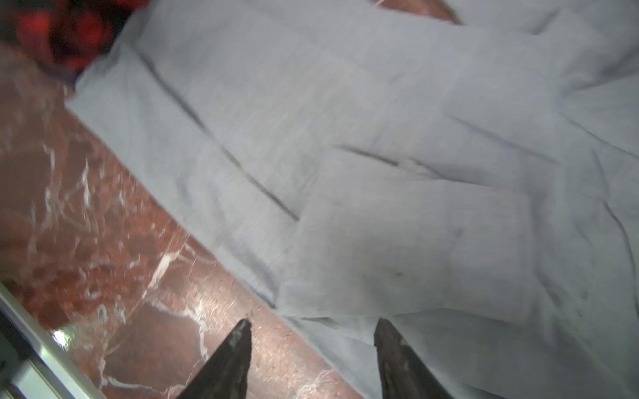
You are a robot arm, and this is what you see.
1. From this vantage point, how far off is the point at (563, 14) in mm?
250 mm
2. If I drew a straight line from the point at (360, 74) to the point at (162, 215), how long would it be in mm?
262 mm
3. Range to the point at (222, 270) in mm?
226 mm
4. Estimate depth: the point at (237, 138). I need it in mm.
243 mm
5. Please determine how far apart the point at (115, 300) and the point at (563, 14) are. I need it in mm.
561 mm
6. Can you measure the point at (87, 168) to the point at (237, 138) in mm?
183 mm
